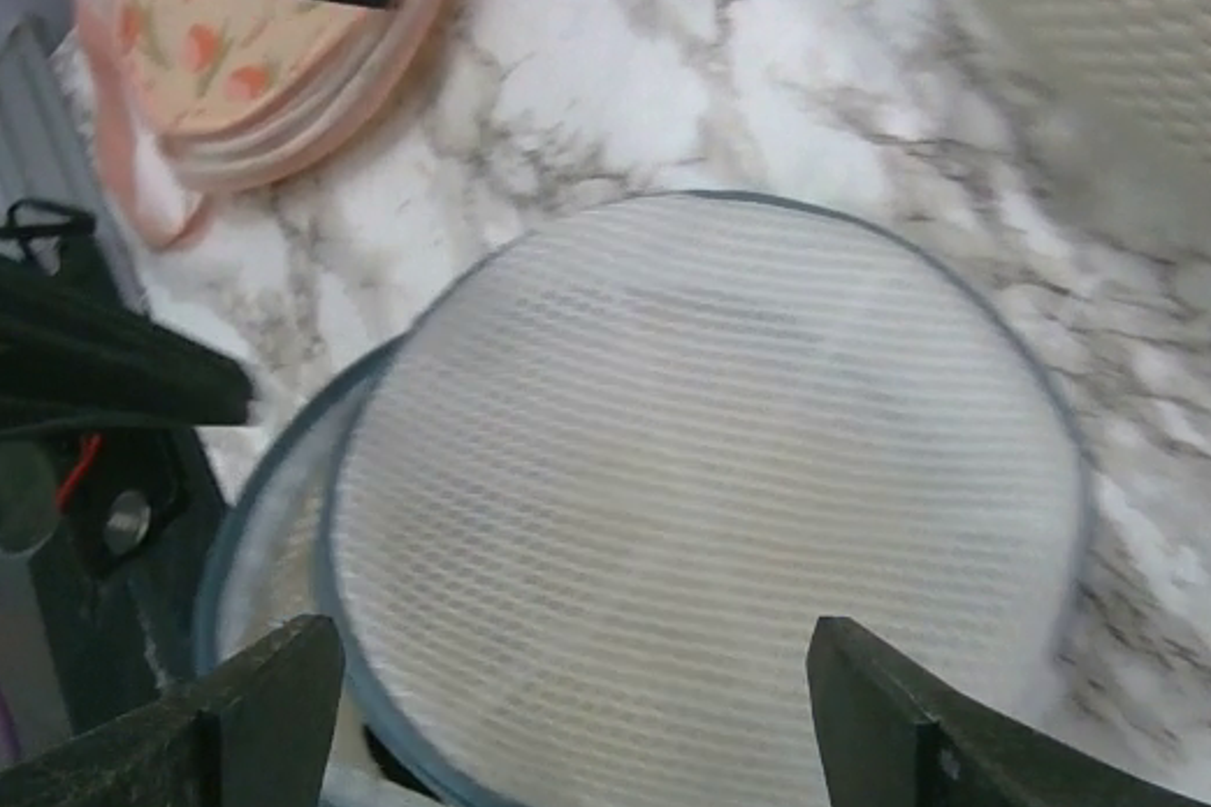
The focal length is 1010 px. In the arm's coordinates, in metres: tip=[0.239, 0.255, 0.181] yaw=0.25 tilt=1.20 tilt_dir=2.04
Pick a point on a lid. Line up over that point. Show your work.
Lid: pixel (713, 432)
Going straight down, the gripper lands at: (716, 670)
Gap right in the image: about -0.005 m
Gap up in the image: about 0.055 m
Image right, in the arm's axes = (cos(yaw), sin(yaw)) = (cos(0.25), sin(0.25)) = (0.969, 0.247)
Image up, in the arm's axes = (-sin(yaw), cos(yaw)) = (-0.247, 0.969)
Move = gap right * image right + gap up * image up = -0.005 * (0.969, 0.247) + 0.055 * (-0.247, 0.969) = (-0.018, 0.052) m
Goal = tip + move = (0.239, 0.255) + (-0.018, 0.052) = (0.221, 0.307) m
Length of the move = sqrt((-0.018)^2 + 0.052^2) = 0.055 m
Lined up before the move (within 0.02 m)? 0.055 >= 0.02, so no
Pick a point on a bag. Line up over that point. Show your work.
Bag: pixel (242, 75)
Going straight down, the gripper lands at: (716, 670)
Gap right in the image: about -0.260 m
Gap up in the image: about 0.299 m
Image right, in the arm's axes = (cos(yaw), sin(yaw)) = (cos(0.25), sin(0.25)) = (0.969, 0.247)
Image up, in the arm's axes = (-sin(yaw), cos(yaw)) = (-0.247, 0.969)
Move = gap right * image right + gap up * image up = -0.260 * (0.969, 0.247) + 0.299 * (-0.247, 0.969) = (-0.326, 0.226) m
Goal = tip + move = (0.239, 0.255) + (-0.326, 0.226) = (-0.087, 0.481) m
Length of the move = sqrt((-0.326)^2 + 0.226^2) = 0.397 m
Lined up before the move (within 0.02 m)? 0.397 >= 0.02, so no
